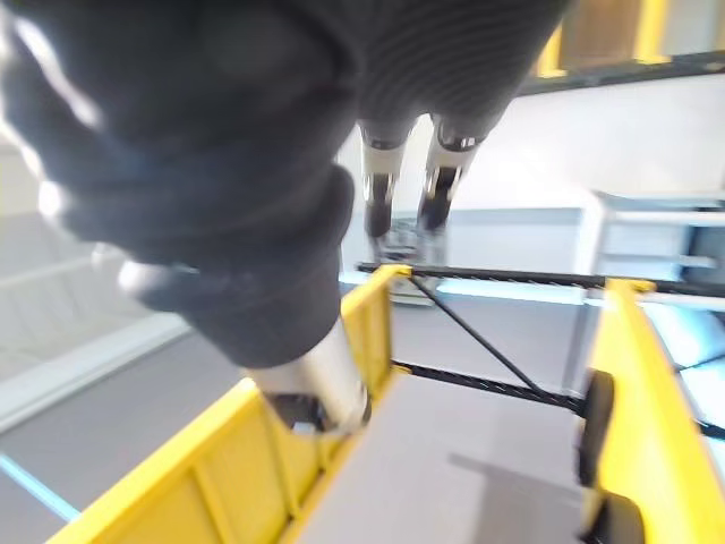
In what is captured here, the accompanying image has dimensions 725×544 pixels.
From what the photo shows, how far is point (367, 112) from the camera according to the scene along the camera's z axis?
0.082 metres

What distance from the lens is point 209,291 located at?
63mm

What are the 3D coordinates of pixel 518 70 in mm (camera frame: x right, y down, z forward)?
(33, -43, 69)

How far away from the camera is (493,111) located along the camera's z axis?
0.077 meters

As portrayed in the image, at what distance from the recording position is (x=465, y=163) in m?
0.139

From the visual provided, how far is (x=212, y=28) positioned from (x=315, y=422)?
112 mm

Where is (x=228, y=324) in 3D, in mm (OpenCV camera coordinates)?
(-26, 8, 72)

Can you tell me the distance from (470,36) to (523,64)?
1.5 cm

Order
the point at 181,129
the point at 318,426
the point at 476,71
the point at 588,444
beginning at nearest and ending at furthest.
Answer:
the point at 181,129 < the point at 476,71 < the point at 318,426 < the point at 588,444

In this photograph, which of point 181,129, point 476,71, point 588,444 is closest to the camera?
point 181,129

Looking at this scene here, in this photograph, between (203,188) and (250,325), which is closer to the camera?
(203,188)

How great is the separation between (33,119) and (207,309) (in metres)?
0.038

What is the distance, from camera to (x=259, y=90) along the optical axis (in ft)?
0.147

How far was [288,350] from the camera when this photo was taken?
8.2 cm

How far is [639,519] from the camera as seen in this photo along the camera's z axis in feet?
1.507

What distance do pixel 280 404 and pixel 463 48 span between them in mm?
94

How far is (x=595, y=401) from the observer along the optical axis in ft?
2.297

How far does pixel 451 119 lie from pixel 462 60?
0.015 metres

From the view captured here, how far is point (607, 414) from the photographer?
2.249 feet

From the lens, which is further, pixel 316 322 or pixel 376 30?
pixel 316 322

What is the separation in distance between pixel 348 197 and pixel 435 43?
0.032 metres

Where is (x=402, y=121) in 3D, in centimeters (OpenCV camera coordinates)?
(1.2, -4.2, 8.8)

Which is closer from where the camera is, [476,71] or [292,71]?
[292,71]
